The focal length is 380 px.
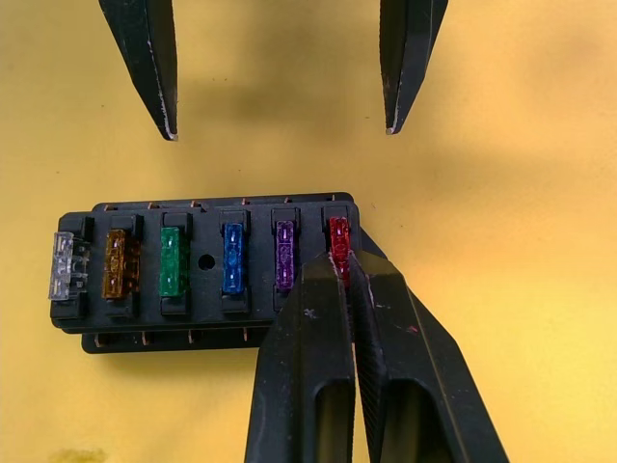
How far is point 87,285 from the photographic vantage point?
0.374 feet

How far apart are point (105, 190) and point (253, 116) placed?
0.218 feet

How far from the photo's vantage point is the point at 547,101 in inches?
6.10

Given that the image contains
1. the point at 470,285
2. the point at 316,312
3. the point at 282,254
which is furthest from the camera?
the point at 470,285

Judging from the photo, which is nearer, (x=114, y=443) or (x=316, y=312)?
(x=316, y=312)

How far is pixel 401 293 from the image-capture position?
0.074 metres

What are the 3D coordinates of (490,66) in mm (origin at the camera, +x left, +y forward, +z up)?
(-77, 158, 69)

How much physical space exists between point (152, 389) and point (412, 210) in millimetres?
115

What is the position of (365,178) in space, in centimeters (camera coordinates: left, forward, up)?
(-2.2, 14.9, 2.0)

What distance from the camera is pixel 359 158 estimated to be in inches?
5.93

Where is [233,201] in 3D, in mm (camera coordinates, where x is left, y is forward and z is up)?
(25, 127, 9)

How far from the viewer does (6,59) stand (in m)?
0.164

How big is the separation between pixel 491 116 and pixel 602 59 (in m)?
0.057

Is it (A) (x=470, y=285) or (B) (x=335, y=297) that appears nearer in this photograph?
(B) (x=335, y=297)

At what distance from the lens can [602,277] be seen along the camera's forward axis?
13.8cm

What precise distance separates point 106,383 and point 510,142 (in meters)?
0.179

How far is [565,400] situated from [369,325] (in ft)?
0.351

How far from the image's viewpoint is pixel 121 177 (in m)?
0.150

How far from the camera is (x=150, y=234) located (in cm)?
11.8

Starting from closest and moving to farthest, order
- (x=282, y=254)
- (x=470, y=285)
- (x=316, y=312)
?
(x=316, y=312)
(x=282, y=254)
(x=470, y=285)

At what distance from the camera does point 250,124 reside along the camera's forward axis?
15.5 centimetres

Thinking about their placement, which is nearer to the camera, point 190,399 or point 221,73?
point 190,399

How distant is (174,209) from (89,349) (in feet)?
0.170
